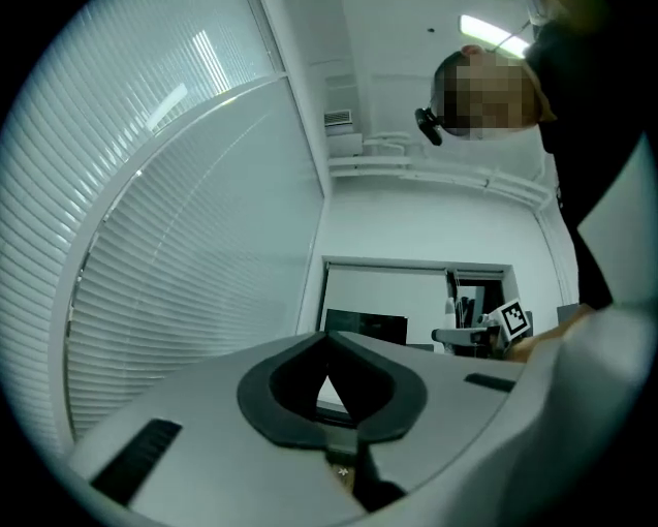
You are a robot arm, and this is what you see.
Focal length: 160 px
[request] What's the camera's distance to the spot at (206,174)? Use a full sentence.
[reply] From the lens, the spot at (206,174) is about 35.2cm away.
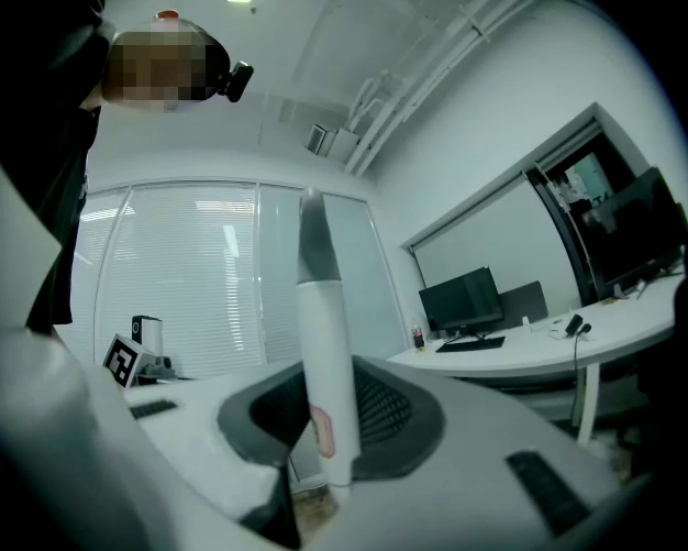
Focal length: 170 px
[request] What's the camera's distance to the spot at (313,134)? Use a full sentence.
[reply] From the lens, the spot at (313,134) is about 153.0cm away.
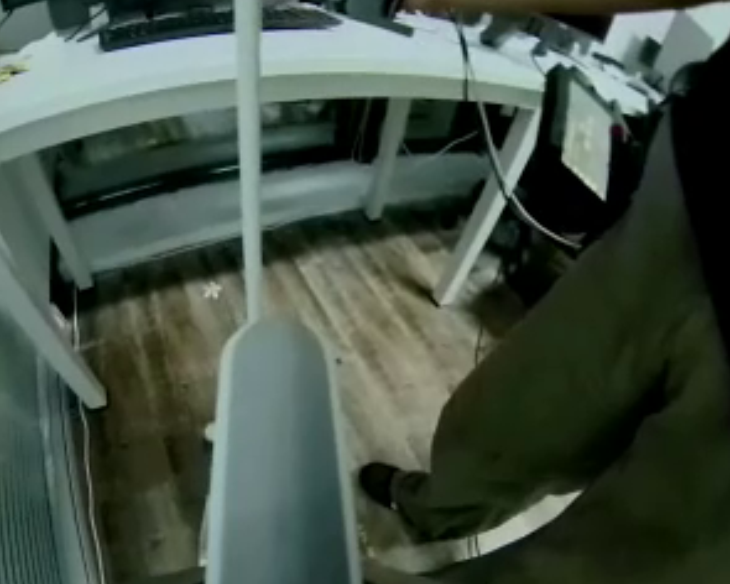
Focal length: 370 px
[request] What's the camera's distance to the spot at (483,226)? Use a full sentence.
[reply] From the lens, the spot at (483,226) is about 107.3cm away.
